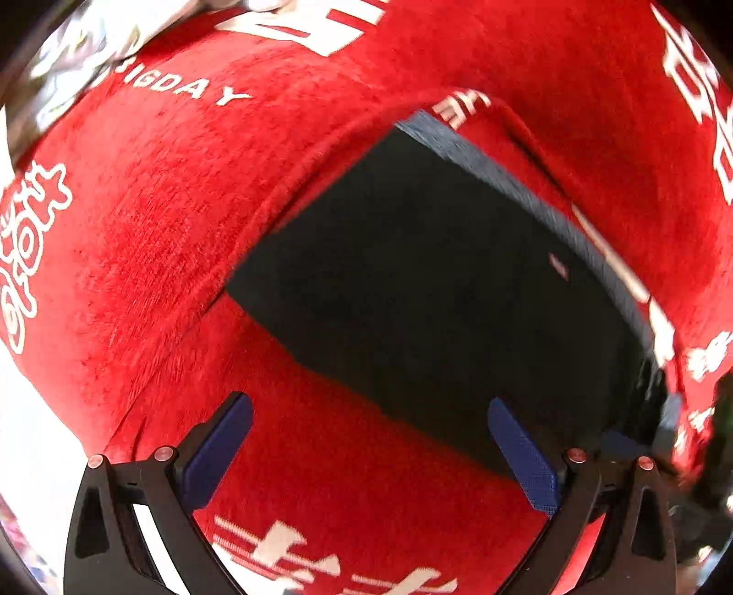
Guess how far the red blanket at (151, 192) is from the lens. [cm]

13.9 centimetres

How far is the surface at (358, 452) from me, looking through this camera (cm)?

14.7 centimetres

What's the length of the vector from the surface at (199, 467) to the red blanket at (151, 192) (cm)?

17.8 centimetres

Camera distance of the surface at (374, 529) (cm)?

14.1 centimetres

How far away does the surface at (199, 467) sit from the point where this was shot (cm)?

6.5 centimetres

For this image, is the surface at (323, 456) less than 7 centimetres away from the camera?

no

